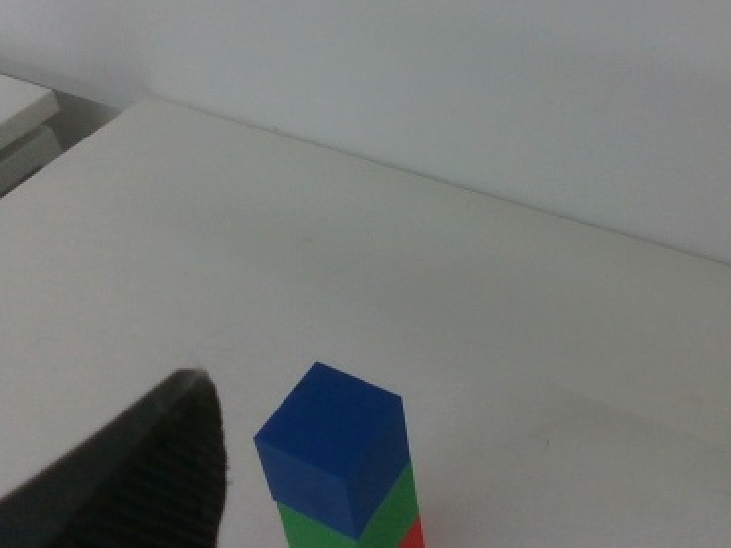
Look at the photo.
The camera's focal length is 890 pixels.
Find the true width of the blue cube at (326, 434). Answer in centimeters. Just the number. 6.3
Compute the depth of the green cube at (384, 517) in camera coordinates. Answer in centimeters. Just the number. 41.6
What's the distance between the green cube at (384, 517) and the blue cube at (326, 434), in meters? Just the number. 0.058
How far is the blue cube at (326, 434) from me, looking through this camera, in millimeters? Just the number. 389
